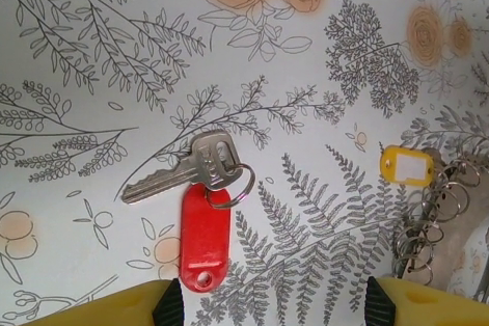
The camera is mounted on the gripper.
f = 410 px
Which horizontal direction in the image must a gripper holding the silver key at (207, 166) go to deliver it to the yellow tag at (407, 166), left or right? right
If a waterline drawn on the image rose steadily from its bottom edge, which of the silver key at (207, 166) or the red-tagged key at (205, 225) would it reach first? the red-tagged key
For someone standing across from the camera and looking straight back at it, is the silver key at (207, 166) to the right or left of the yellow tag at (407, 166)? right
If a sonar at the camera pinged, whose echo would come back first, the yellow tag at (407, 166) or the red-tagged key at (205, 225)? the red-tagged key
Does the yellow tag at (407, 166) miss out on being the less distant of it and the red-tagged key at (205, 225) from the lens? yes
